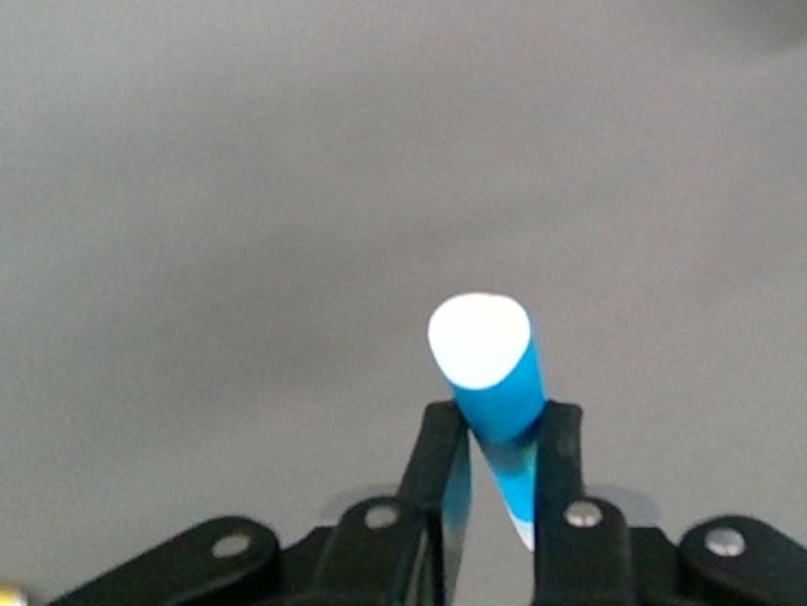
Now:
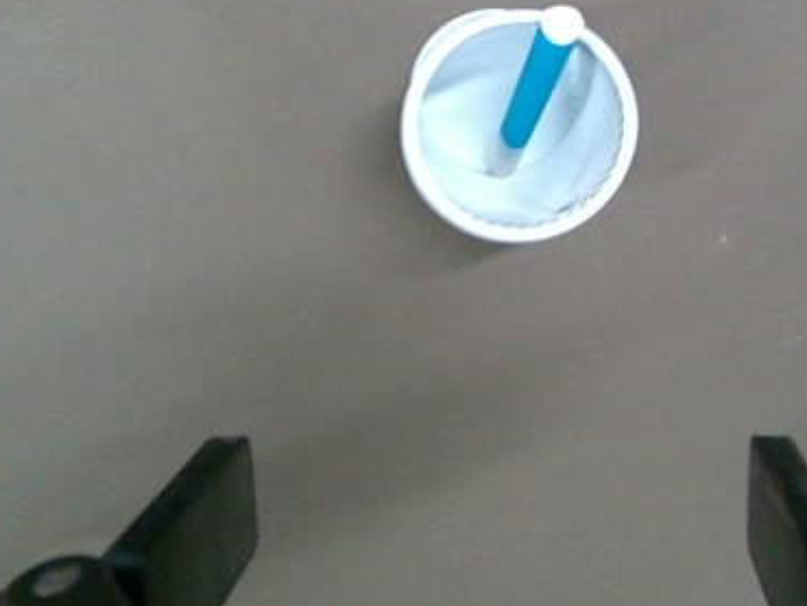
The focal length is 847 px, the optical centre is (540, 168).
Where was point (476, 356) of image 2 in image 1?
[768, 164]
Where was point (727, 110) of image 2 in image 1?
out of view
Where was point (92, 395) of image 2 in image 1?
[299, 170]
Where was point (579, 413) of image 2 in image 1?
out of view
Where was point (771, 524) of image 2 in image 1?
on the gripper
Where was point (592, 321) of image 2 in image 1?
out of view
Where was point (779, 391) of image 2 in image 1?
out of view
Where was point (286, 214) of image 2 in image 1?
out of view
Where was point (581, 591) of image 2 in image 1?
out of view
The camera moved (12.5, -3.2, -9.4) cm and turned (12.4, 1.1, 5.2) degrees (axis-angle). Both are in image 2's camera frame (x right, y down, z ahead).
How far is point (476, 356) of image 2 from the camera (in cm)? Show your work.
Same point in image 1: (768, 164)
Lens distortion: small
Without the rotation = (768, 164) rotated by (-12.4, -1.1, -5.2) degrees = (762, 329)
Parallax in x = 762 - 476 = 286 px
Pixels from centre = 762 - 540 = 222 px
Depth = (focal length · move right - pixels from centre · move ahead) / parallax = (847 · 12.5 - 222 · (-9.4)) / 286 = (10587.5 - (-2086.8)) / 286 = 12674.3 / 286 = 44.3 cm
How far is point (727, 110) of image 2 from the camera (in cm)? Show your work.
Same point in image 1: out of view, so can't triangulate
Estimated depth ≈ 43.4 cm
